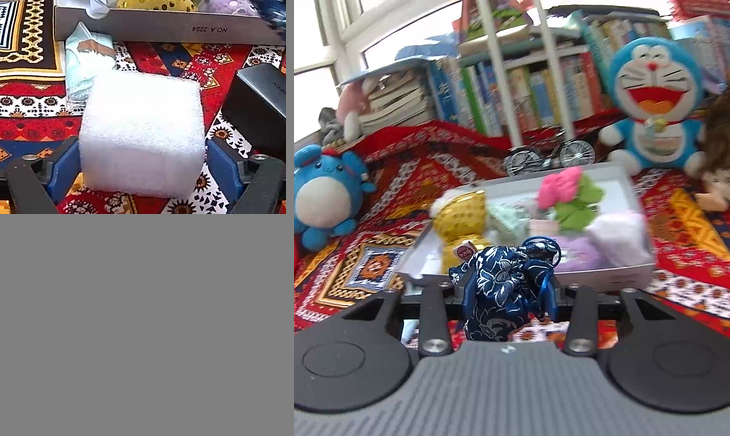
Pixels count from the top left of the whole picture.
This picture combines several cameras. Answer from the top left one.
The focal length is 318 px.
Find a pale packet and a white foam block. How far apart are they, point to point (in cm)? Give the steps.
Pale packet: at (88, 57), depth ≈ 24.6 cm
White foam block: at (143, 131), depth ≈ 12.8 cm
Gap across the image ≈ 5.6 cm
Depth gap = 24.6 − 12.8 = 11.8 cm
Straight-line distance = √(gap across the image² + depth gap²) = √(5.6² + 11.8²) = 13.1 cm
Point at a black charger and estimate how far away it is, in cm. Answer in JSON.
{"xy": [275, 110], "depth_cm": 19.1}
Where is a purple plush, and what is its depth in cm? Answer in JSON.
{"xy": [228, 6], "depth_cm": 32.7}
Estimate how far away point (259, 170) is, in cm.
9.1
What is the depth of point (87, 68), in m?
0.236
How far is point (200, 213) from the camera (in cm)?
16.3
